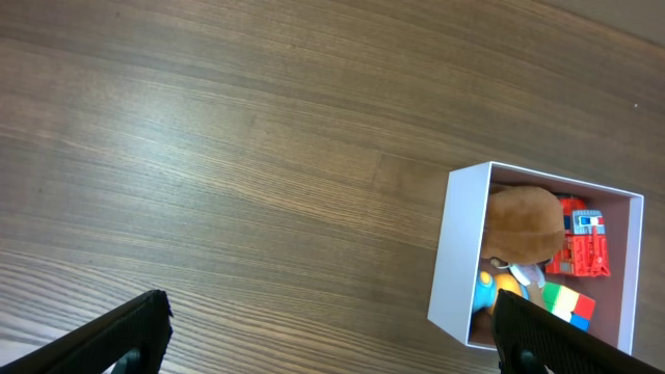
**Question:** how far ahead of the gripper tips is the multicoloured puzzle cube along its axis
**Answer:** Looking down the gripper's axis, the fingertips are behind the multicoloured puzzle cube by 220 mm.

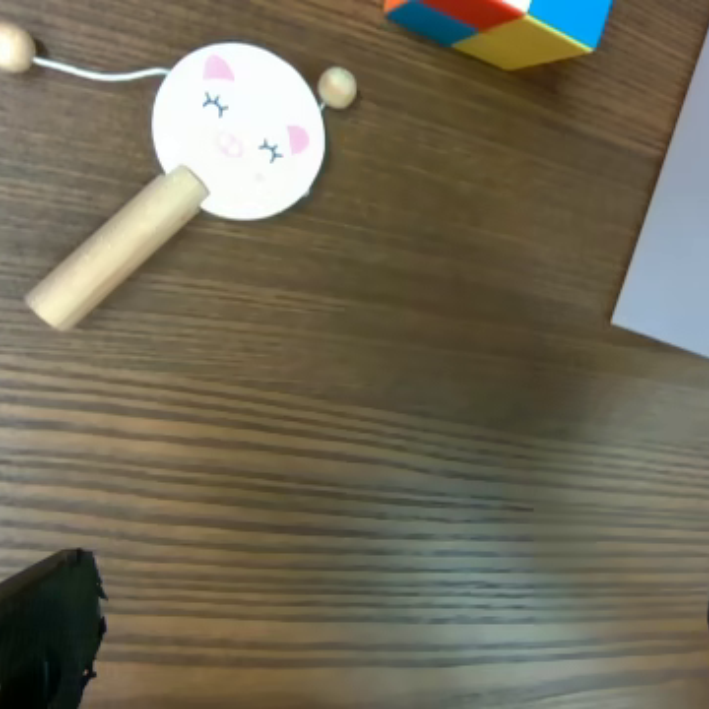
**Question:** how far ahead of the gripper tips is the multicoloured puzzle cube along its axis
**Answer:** Looking down the gripper's axis, the fingertips are behind the multicoloured puzzle cube by 135 mm.

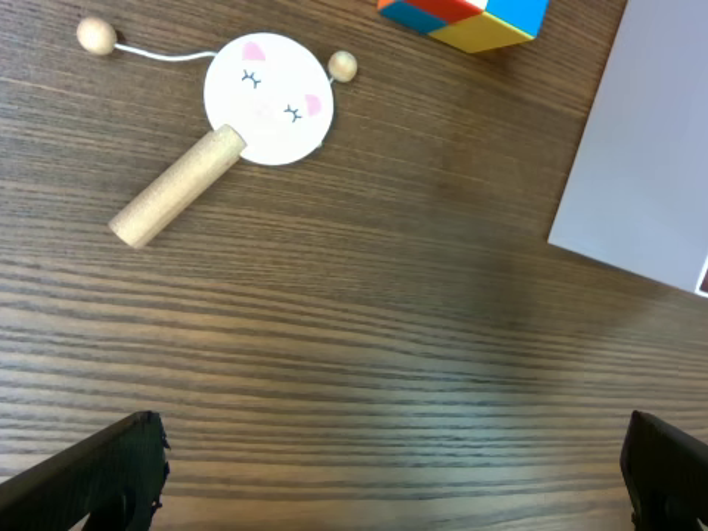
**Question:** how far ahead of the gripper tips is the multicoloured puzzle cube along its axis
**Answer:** Looking down the gripper's axis, the fingertips are behind the multicoloured puzzle cube by 135 mm.

